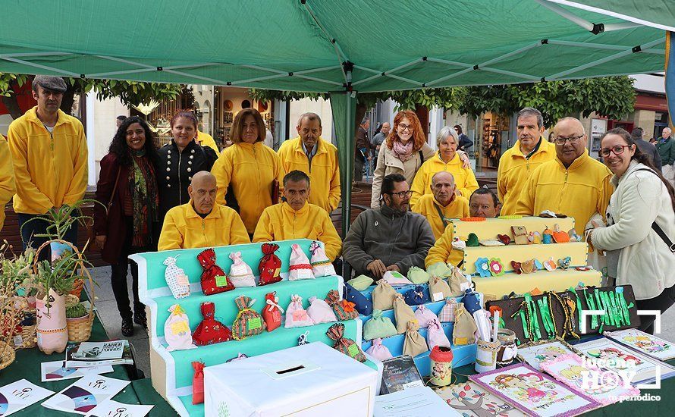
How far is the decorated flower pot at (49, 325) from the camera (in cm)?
226.4
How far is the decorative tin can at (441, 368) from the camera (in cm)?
209.0
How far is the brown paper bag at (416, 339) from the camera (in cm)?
221.1
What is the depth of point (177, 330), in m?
1.883
